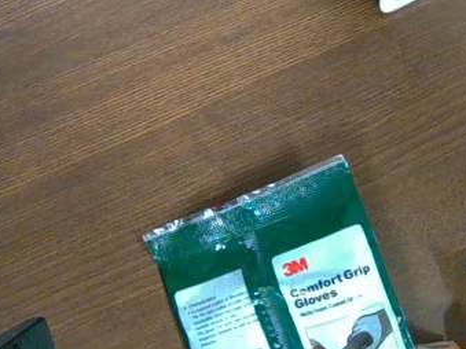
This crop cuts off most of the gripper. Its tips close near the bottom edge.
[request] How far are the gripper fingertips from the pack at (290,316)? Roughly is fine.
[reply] 18 centimeters.
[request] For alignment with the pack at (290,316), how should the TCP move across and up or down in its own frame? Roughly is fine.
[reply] Right: 1 centimeter; down: 12 centimeters.
